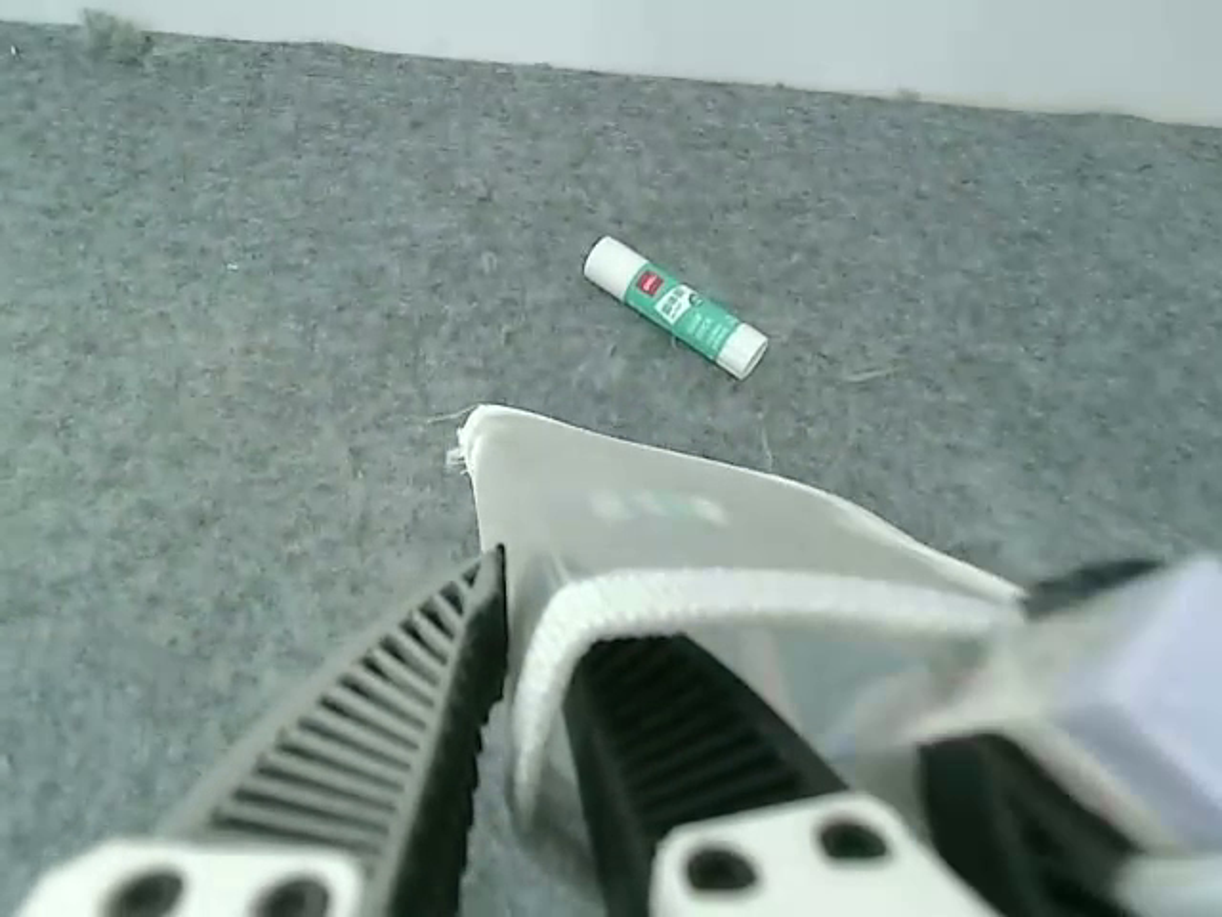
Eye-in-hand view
<question>Does the glue stick surpass 40 mm in width?
A. Yes
B. No</question>
<answer>B</answer>
<question>Looking at this photo, what's the depth of the glue stick?
A. 323 mm
B. 98 mm
C. 146 mm
D. 217 mm</question>
<answer>A</answer>
<question>Roughly how long would you say the glue stick is?
A. 163 mm
B. 80 mm</question>
<answer>B</answer>
